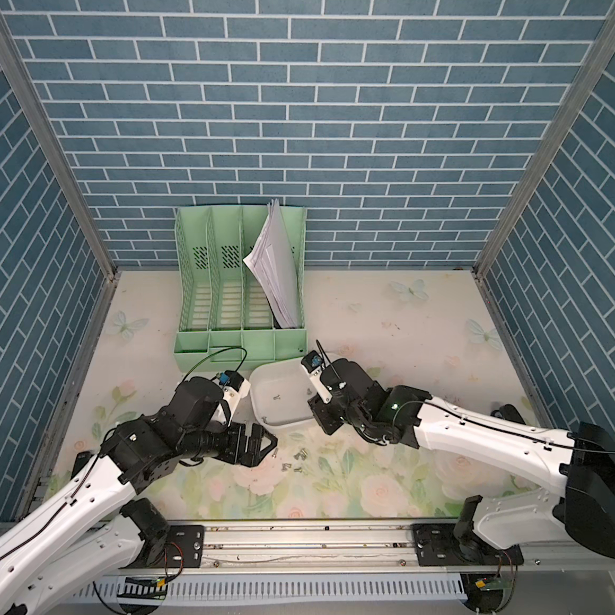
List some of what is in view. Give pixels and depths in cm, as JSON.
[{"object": "aluminium base rail", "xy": [267, 547], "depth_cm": 76.4}]
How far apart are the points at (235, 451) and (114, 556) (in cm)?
22.9
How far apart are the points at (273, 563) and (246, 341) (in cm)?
47.9
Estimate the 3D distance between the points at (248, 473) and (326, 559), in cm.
22.2
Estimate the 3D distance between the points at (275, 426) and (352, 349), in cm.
32.3
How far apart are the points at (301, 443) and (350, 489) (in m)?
0.138
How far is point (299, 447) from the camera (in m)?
0.879
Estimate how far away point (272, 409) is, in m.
0.940
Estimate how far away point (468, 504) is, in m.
0.690
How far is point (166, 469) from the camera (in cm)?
53.6
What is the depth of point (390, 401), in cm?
59.8
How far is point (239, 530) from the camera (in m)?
0.784
